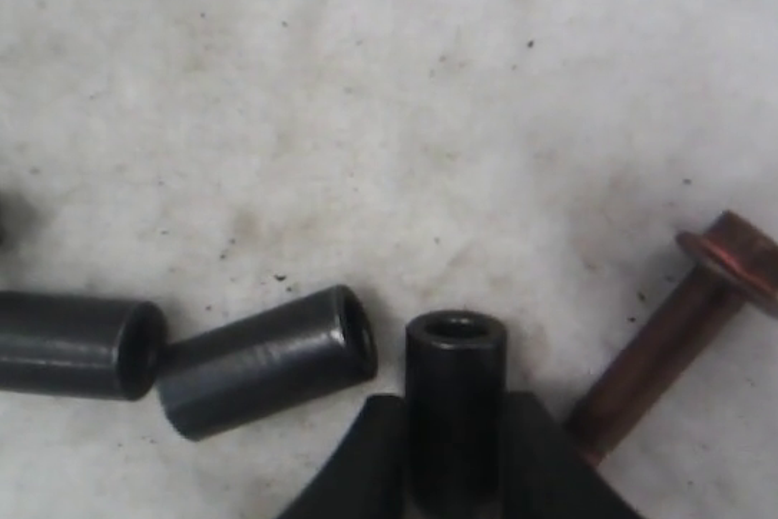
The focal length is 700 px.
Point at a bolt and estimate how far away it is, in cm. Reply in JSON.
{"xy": [682, 327], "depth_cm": 11.8}
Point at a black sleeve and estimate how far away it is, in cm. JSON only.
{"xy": [453, 360], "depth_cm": 11.3}
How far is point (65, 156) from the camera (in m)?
0.13
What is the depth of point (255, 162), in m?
0.13
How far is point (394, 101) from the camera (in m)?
0.12
